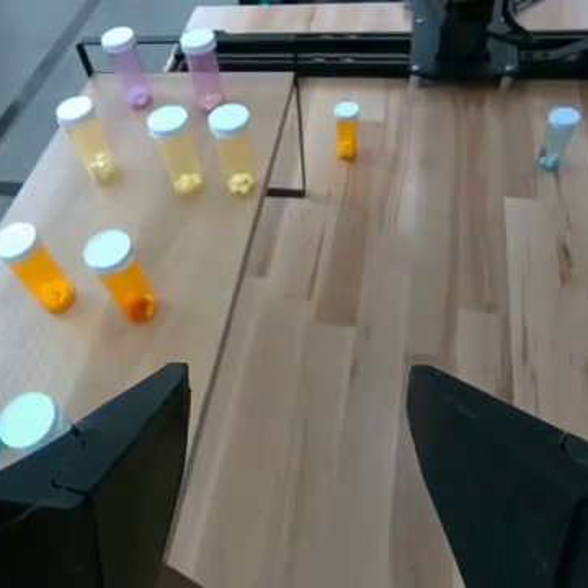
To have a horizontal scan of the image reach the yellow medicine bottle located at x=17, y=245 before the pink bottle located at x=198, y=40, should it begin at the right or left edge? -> left
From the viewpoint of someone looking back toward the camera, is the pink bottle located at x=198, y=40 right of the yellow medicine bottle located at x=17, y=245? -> no
